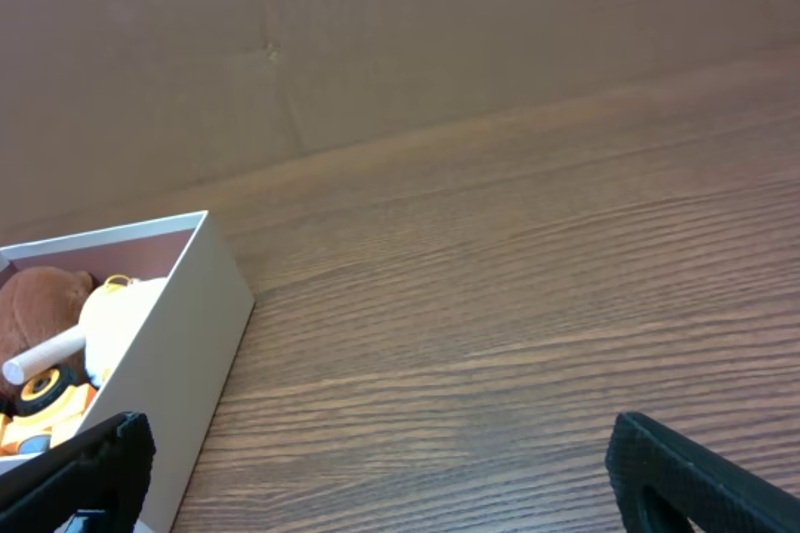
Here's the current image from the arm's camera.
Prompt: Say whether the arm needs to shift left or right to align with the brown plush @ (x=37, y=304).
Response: Left, judging by the image.

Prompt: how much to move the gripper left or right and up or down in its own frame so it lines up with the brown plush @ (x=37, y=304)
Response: The gripper should go 9.0 in to the left and 3.5 in down.

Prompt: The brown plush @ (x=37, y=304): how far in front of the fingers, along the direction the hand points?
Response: 8.3 in along the approach axis.

